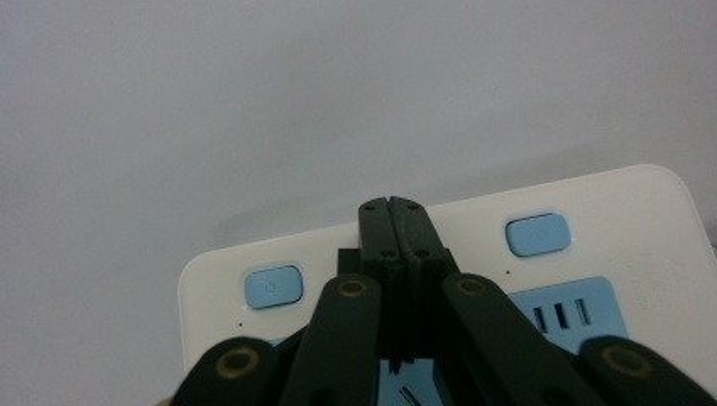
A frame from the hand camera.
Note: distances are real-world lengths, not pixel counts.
range point (592,31) to point (156,124) = 20 cm
pixel of the blue socket panel = (569,313)
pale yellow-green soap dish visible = N
the power strip at pixel (643,212) distance to camera = 12 cm
direct distance point (129,381)–point (295,156) = 11 cm
